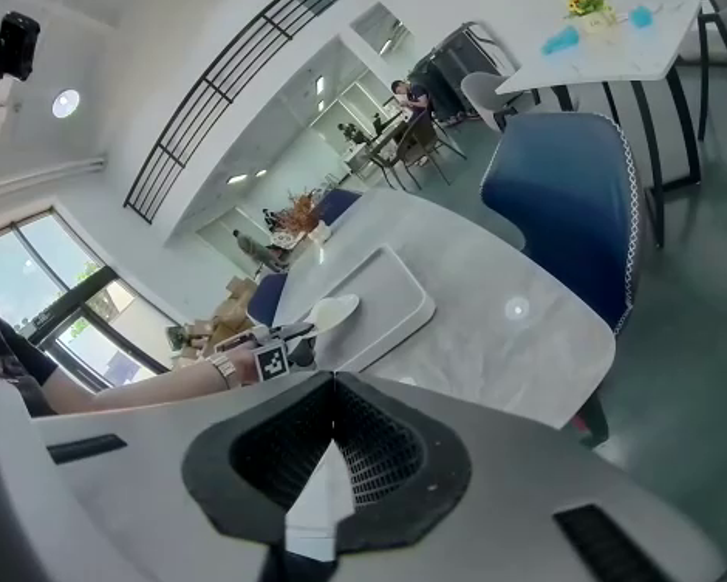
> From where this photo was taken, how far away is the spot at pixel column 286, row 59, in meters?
2.44 m
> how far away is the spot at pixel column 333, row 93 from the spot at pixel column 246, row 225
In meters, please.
3.66 m
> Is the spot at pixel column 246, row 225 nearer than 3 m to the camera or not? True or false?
false
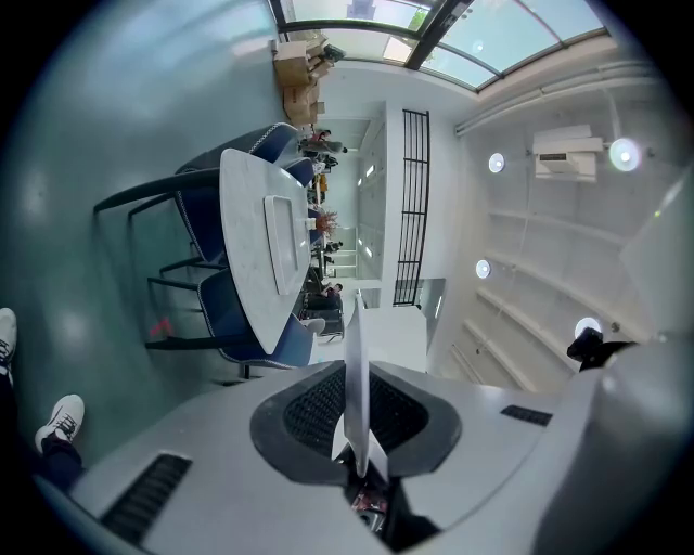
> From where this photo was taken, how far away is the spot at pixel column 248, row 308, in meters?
0.39 m
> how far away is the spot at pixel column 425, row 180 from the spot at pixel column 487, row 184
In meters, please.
2.01 m
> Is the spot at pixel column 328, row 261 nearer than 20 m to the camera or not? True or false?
true
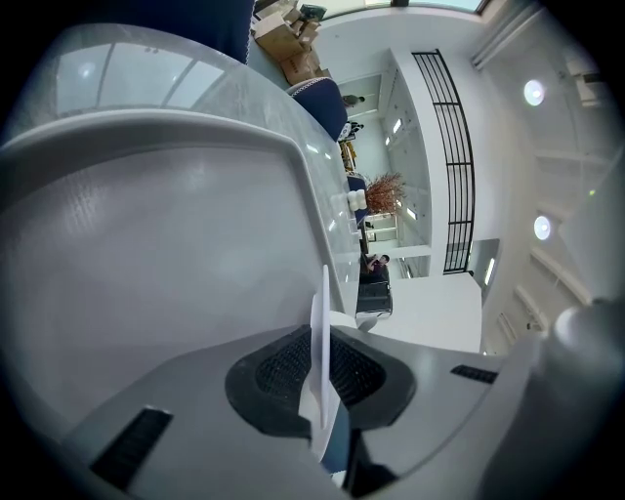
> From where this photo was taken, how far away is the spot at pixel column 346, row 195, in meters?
0.58 m
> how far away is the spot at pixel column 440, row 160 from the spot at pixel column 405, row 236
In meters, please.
2.67 m
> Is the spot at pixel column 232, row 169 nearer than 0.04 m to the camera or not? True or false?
false
